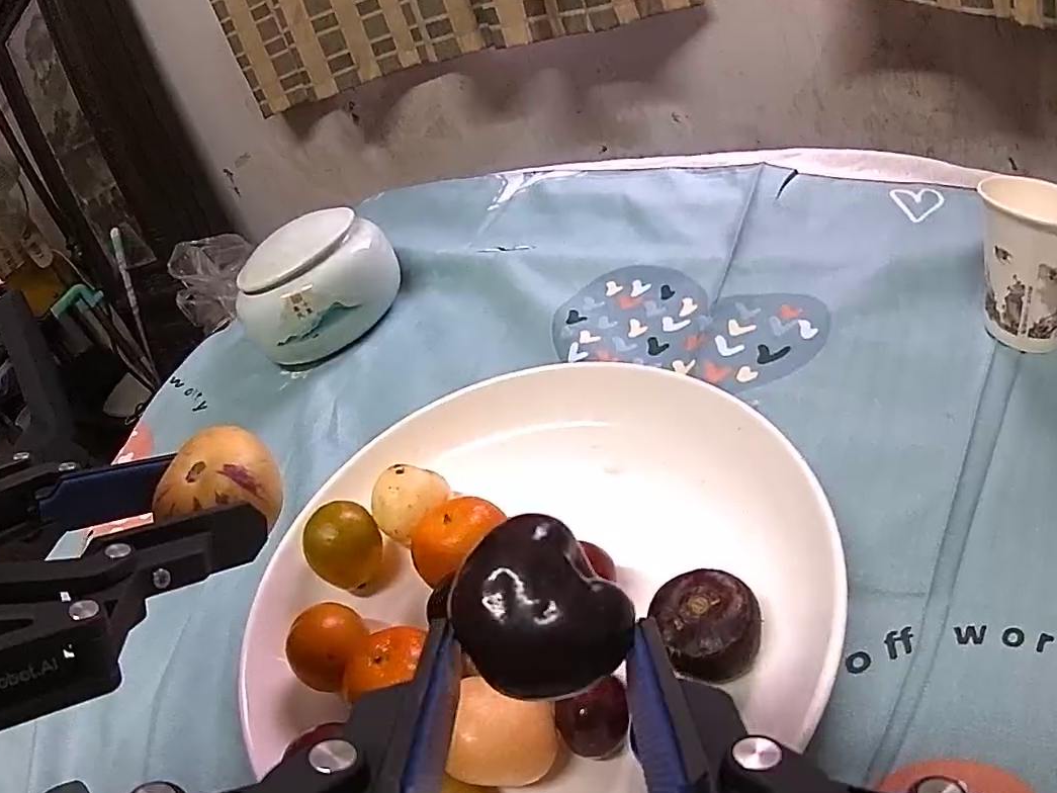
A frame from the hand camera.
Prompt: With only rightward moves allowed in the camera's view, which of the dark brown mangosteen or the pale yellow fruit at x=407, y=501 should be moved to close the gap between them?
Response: the pale yellow fruit

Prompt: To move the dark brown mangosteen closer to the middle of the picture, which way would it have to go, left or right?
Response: left

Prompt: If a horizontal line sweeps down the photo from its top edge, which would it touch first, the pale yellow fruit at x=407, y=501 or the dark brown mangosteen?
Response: the pale yellow fruit

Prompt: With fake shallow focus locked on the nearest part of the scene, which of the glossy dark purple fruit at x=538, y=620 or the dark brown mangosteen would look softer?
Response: the dark brown mangosteen

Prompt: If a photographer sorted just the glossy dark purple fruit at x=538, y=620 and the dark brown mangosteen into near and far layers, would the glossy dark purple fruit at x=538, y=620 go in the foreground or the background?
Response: the foreground

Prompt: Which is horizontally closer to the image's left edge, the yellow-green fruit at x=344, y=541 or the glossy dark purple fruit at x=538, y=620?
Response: the yellow-green fruit

